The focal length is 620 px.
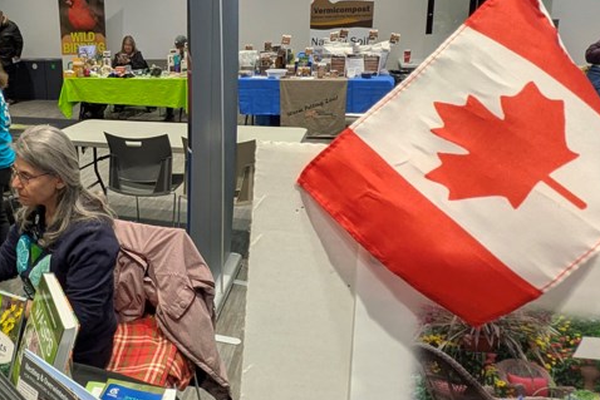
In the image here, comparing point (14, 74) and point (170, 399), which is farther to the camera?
point (14, 74)

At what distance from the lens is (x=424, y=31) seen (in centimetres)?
927

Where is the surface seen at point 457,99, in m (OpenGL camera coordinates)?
(0.15, 0.10, -0.67)

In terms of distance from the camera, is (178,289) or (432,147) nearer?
(432,147)

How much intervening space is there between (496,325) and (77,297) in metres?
1.17

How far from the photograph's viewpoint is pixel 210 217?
316 centimetres

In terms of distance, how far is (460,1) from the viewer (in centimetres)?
910

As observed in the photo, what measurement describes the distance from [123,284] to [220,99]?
5.03 feet

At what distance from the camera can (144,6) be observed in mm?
9936

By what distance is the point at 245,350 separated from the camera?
2.23 feet

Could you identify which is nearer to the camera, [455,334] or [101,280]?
[455,334]

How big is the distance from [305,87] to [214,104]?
2956 mm

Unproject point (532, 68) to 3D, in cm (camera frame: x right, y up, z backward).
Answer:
(22, 13, -67)

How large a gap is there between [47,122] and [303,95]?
14.0ft

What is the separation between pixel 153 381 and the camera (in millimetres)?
1618

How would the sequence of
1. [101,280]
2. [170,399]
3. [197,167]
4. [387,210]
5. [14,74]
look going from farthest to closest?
[14,74], [197,167], [101,280], [170,399], [387,210]

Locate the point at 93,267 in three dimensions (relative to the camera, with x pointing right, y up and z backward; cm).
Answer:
(-55, -18, -157)

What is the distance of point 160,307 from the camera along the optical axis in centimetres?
180

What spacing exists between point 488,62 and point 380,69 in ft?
19.1

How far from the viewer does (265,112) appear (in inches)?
236

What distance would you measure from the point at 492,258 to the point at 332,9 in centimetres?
807

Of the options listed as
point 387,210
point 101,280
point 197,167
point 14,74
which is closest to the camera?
point 387,210

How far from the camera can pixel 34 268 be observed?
5.54ft
